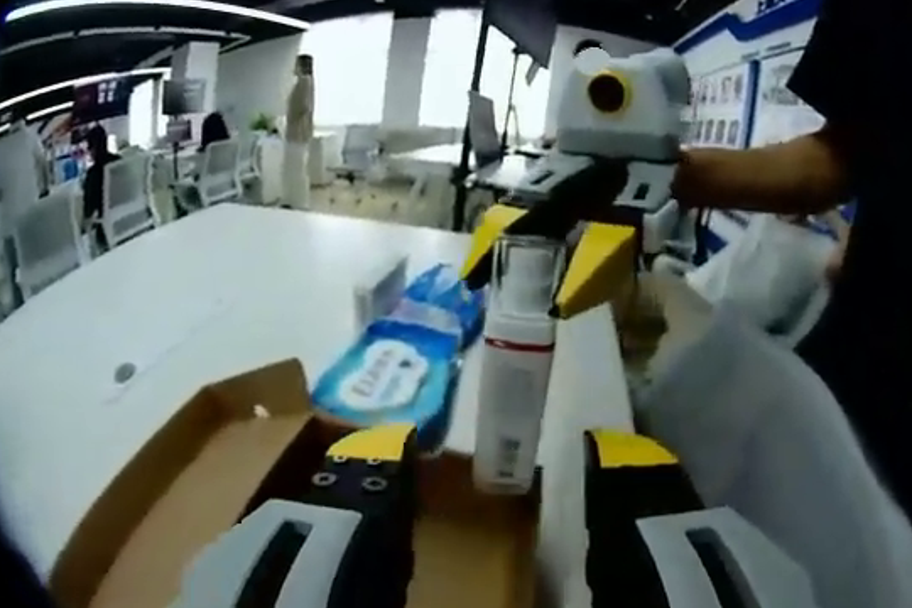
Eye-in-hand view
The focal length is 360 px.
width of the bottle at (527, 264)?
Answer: 2.7 cm
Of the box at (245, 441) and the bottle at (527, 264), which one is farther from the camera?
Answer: The box
